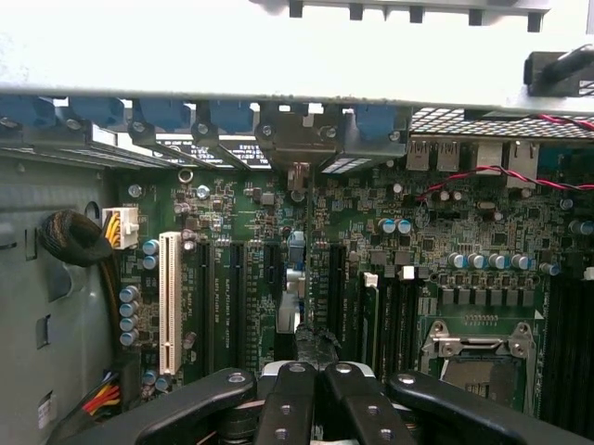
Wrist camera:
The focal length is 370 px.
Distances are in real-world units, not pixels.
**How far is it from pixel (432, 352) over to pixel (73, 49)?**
23.9 cm

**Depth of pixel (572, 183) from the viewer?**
22.9 cm

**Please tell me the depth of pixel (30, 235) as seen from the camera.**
16.0 cm

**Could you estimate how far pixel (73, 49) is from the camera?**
7.5 cm

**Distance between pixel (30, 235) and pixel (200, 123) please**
10.5 cm

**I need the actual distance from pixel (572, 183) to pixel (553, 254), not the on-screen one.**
4.7 cm

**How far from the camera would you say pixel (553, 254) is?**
23.3 cm

